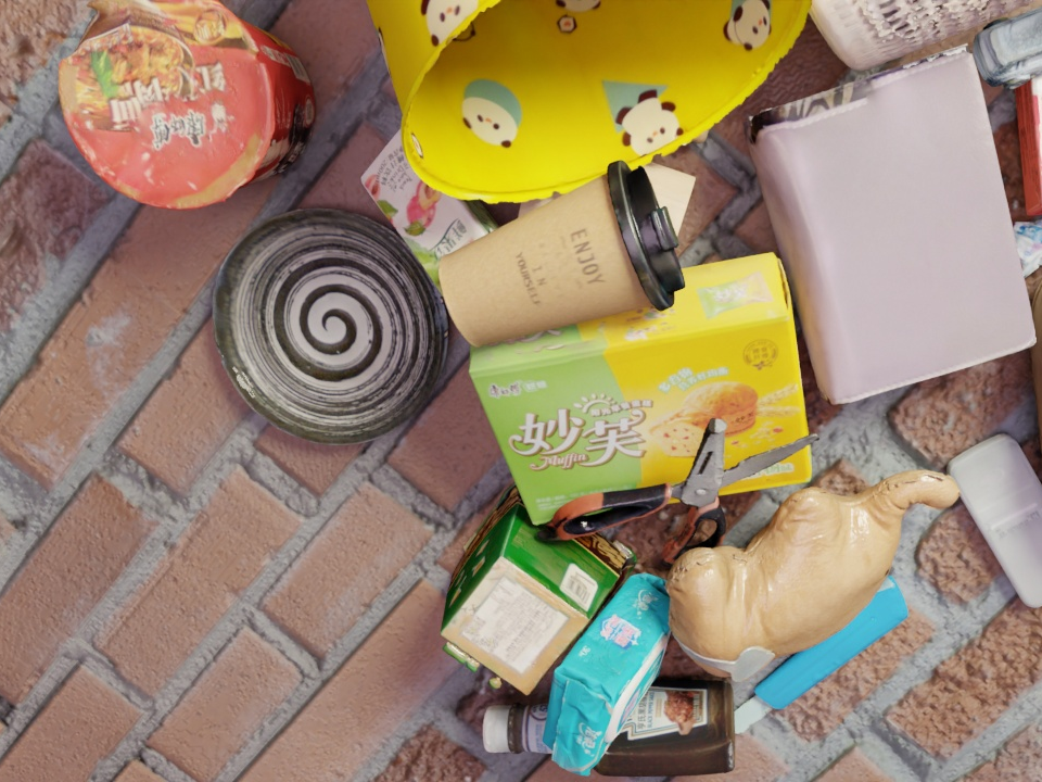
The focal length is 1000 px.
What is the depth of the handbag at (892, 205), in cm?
65.6
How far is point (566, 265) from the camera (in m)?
0.555
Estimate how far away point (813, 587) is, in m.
0.683
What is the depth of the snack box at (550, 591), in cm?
74.1
